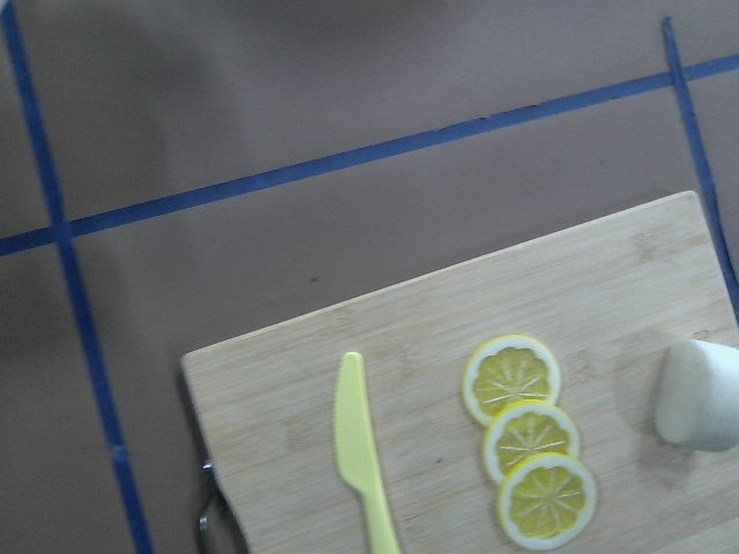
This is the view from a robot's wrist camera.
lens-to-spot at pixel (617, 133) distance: 0.347 m
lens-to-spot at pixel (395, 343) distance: 0.317 m
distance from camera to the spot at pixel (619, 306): 0.328 m
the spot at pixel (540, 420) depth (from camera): 0.317 m
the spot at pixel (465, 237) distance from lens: 0.336 m
